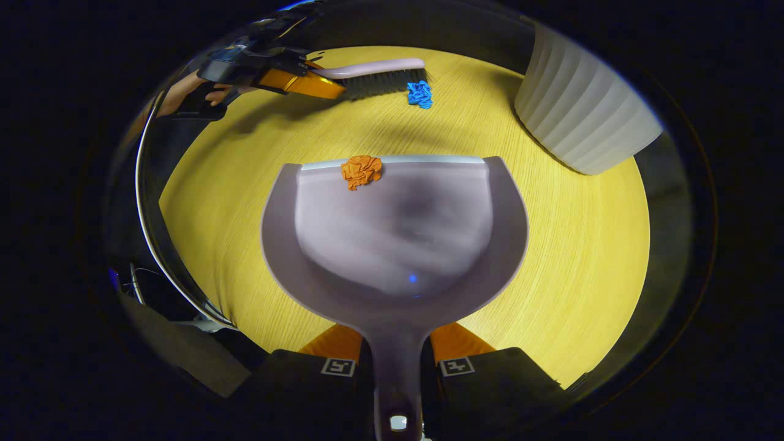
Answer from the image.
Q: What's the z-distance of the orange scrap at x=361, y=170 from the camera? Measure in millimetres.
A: 176 mm
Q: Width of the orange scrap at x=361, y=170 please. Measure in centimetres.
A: 4.0 cm
